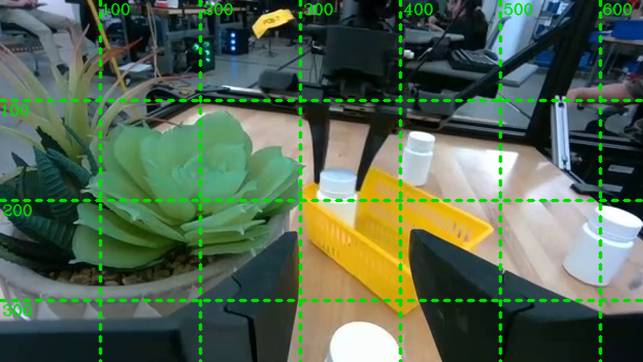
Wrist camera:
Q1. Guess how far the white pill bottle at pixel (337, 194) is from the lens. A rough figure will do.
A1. 313 mm

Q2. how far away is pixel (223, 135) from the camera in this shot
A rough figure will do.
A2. 178 mm

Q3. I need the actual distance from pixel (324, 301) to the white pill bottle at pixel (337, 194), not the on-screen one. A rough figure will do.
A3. 96 mm

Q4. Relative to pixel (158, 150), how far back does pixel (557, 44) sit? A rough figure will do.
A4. 530 mm

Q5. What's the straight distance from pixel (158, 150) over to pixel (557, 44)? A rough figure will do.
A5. 806 mm

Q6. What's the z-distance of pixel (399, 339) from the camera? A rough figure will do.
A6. 271 mm

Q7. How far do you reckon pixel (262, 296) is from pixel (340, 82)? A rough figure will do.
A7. 259 mm

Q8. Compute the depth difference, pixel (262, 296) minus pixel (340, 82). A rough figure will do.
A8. -233 mm

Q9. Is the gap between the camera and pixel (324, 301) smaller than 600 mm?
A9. Yep

